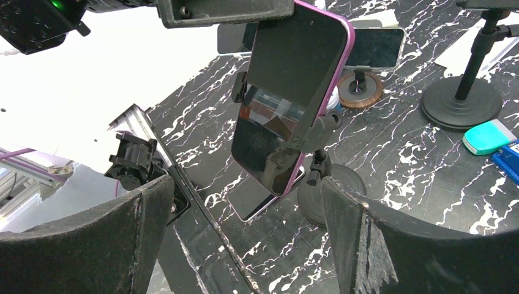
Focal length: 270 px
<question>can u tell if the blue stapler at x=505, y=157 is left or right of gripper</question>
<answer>From what I can see, right.</answer>
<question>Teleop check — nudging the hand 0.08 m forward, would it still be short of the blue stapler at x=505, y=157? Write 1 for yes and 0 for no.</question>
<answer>1</answer>
